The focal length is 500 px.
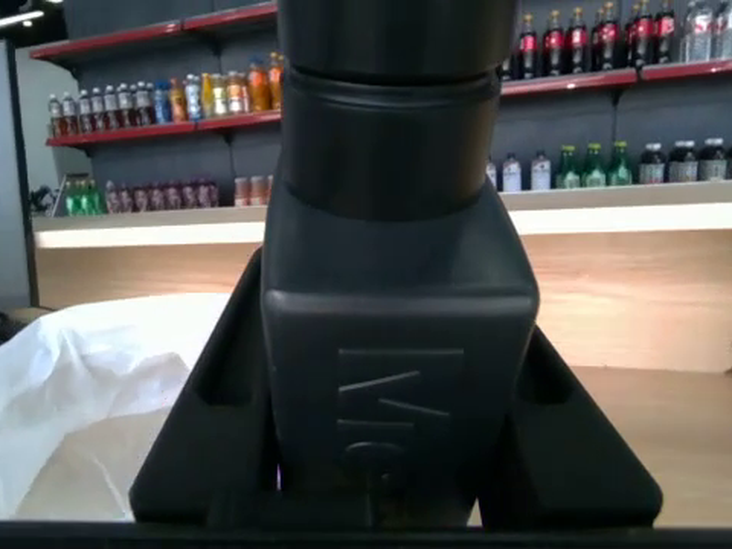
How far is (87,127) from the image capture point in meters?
1.71

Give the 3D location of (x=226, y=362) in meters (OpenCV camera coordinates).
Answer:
(-0.025, 0.015, 0.086)

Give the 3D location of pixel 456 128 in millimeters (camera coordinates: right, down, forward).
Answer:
(11, -18, 64)

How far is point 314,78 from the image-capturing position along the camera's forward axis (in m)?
0.06

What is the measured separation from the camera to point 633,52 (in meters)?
1.49

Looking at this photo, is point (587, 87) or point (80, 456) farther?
point (587, 87)

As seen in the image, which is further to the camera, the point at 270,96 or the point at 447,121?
the point at 270,96

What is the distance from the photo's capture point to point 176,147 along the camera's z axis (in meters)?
1.88

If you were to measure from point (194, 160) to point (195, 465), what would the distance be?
1.98m

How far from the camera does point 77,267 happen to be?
24.89 inches

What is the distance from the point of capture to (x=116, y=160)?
1926mm

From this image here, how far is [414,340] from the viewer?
0.06 meters

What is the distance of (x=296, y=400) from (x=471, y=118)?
0.04 metres

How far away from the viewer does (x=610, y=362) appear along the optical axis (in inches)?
19.69

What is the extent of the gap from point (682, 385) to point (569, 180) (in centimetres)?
125.0

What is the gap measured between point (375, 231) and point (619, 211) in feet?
1.25

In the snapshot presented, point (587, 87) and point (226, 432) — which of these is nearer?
point (226, 432)
